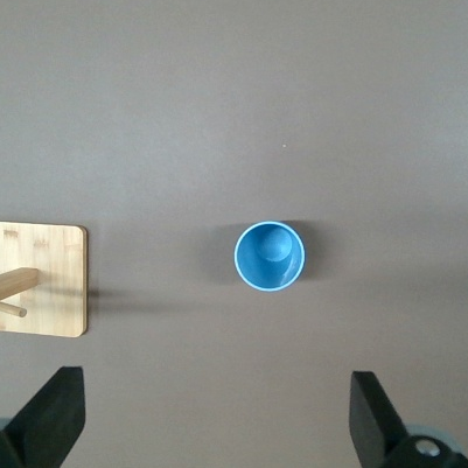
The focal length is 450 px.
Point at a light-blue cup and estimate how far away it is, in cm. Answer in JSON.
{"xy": [270, 250], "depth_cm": 60.7}
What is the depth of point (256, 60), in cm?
59.1
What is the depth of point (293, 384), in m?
0.626
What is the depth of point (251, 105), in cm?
59.7
